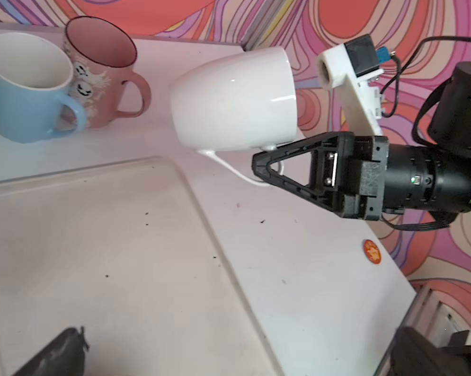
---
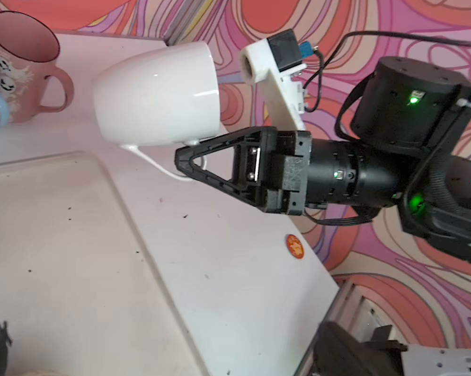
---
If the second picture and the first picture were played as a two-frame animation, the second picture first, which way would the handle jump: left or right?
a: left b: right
b
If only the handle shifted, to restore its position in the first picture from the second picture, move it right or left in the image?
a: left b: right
b
